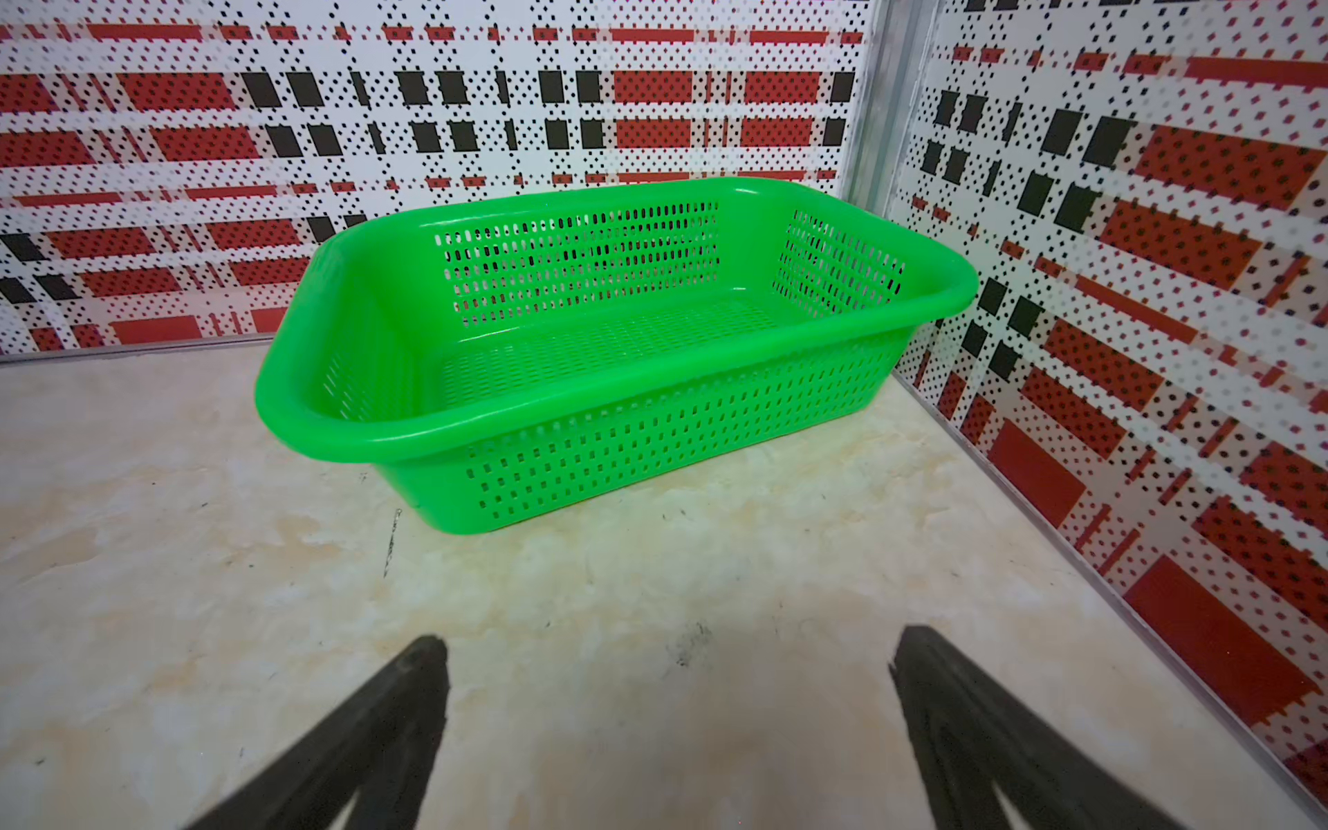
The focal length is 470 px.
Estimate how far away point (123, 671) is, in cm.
20.0
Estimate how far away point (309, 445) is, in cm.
16.9
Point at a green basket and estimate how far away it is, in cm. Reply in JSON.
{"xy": [360, 429], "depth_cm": 17.3}
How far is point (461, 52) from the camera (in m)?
0.373
